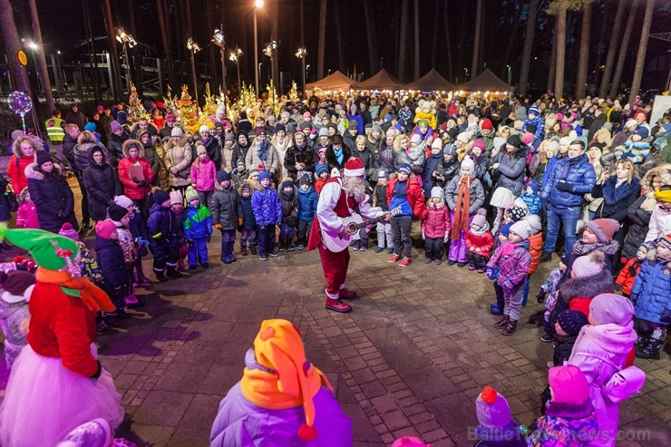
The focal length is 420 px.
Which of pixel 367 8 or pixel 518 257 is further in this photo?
pixel 367 8

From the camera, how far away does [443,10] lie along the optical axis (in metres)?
48.8

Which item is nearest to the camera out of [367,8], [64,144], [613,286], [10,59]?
[613,286]

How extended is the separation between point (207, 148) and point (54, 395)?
7.16m

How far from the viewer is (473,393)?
4.32 metres

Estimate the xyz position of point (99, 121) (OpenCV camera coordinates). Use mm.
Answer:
(-8188, -3552, 14586)

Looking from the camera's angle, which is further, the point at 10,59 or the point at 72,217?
the point at 10,59

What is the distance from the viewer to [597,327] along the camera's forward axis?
3.18 m

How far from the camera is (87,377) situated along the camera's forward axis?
3252 mm

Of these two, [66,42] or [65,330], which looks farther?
[66,42]

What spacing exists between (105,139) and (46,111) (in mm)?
4706

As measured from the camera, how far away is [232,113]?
1836 cm

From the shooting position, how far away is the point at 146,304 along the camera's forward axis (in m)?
6.08

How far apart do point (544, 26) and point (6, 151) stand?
54497 millimetres

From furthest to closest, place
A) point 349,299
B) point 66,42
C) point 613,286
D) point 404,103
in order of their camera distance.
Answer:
point 66,42, point 404,103, point 349,299, point 613,286

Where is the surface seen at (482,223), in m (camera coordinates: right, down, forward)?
(2.35, 0.00, 6.71)

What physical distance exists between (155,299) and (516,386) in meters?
4.94

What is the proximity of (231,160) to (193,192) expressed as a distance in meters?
2.90

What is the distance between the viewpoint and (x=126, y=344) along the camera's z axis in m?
5.10

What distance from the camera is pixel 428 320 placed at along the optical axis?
224 inches

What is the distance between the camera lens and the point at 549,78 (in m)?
30.5

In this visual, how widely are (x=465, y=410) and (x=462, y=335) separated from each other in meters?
1.39

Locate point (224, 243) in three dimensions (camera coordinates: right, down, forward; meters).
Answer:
(-1.97, 0.35, 7.47)
